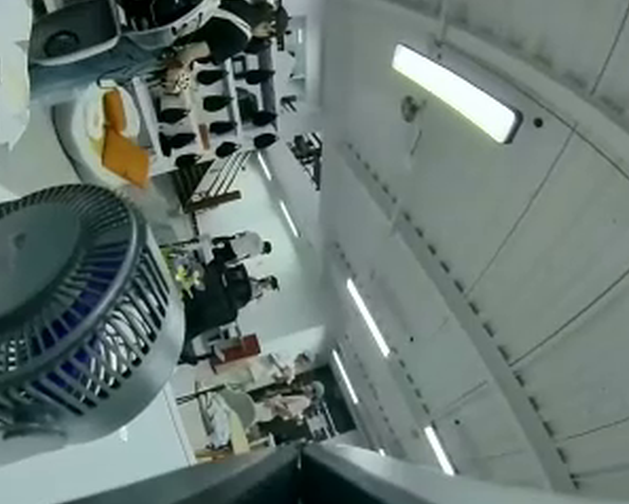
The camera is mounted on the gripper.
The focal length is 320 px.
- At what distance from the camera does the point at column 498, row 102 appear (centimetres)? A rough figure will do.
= 156
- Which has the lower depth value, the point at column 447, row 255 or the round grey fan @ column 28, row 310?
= round grey fan @ column 28, row 310
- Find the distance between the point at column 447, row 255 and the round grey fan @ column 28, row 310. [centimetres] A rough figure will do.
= 313
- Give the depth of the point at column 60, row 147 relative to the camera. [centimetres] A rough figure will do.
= 194
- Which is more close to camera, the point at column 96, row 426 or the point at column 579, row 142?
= point at column 96, row 426
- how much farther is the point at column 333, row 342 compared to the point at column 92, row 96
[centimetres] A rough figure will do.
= 266
